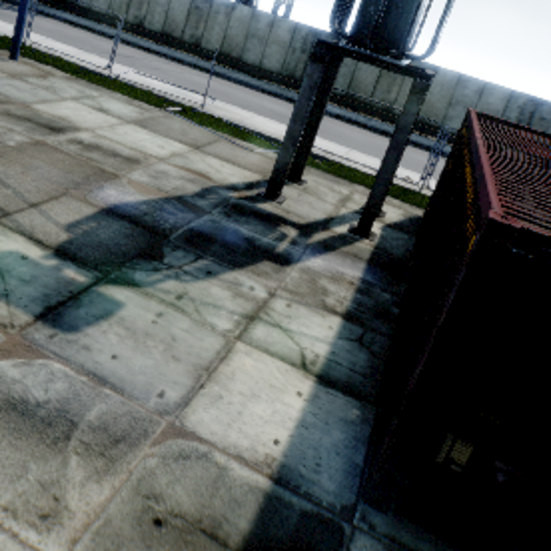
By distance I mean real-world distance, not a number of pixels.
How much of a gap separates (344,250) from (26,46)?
49.8 ft

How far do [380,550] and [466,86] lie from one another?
28811 millimetres

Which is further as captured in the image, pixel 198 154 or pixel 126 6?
pixel 126 6

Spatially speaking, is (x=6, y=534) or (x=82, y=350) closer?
(x=6, y=534)

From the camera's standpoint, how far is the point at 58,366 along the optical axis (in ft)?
22.0

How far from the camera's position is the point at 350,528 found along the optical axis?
630 centimetres

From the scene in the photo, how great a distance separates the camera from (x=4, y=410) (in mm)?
5892

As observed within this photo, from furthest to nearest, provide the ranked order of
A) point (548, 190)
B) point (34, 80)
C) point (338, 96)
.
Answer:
point (338, 96) > point (34, 80) > point (548, 190)

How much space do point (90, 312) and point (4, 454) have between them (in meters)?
2.56

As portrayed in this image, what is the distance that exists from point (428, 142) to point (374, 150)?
20.9ft

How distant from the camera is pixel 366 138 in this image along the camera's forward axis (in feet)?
89.9

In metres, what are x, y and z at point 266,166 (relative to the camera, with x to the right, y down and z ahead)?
(-0.26, -2.96, 16.91)

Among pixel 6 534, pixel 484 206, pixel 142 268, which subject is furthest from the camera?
pixel 142 268

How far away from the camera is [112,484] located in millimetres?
5654

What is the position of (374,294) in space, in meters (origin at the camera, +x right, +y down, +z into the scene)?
(1.65, 0.24, 11.43)

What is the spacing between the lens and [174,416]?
264 inches

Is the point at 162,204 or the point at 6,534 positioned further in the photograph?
the point at 162,204

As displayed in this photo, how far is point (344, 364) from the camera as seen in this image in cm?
890

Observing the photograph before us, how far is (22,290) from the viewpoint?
7682 millimetres

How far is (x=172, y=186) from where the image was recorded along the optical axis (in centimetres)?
1297

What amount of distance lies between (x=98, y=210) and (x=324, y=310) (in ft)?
13.4

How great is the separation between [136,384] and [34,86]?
42.1 ft

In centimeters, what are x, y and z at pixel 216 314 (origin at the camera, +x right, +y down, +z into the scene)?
(-82, 48, 887)
